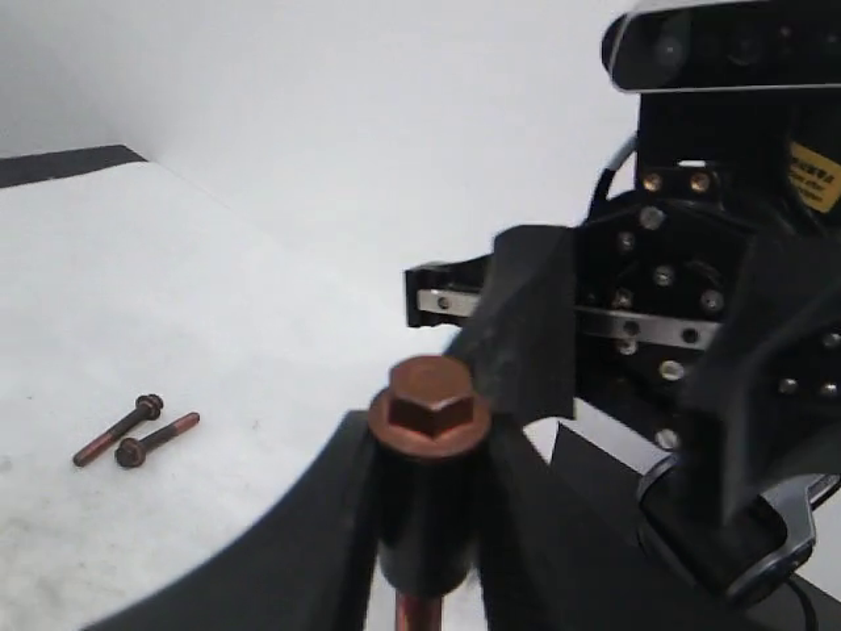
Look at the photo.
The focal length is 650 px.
depth to the copper-coloured bolt near [430, 414]	3.9 in
gripper opening for the copper-coloured bolt near [430, 414]	0.8 in
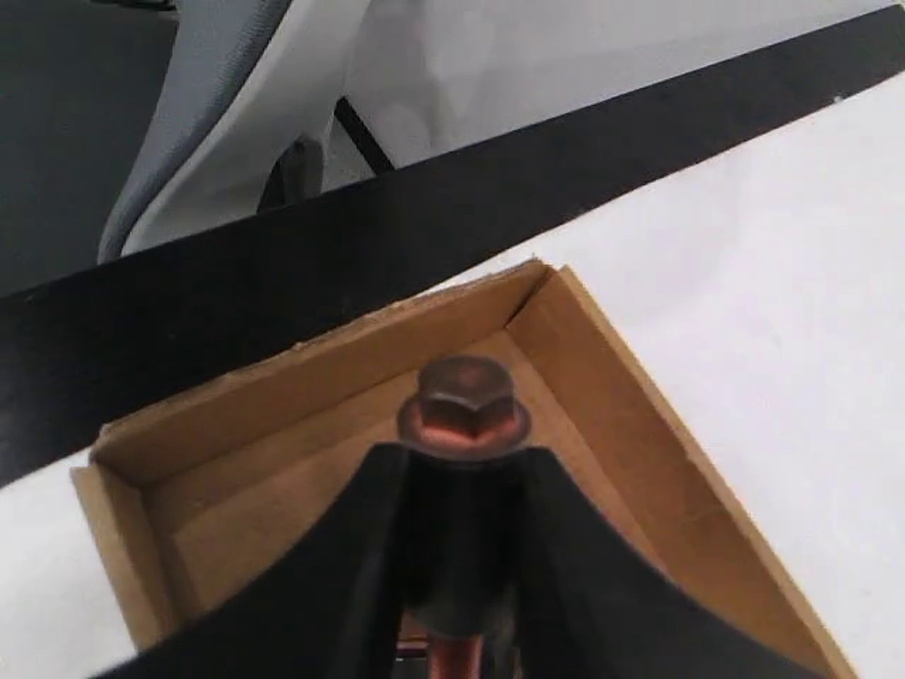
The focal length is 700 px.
depth to the copper bolt near [463, 416]	4.0 in
gripper opening for the copper bolt near [463, 416]	0.8 in
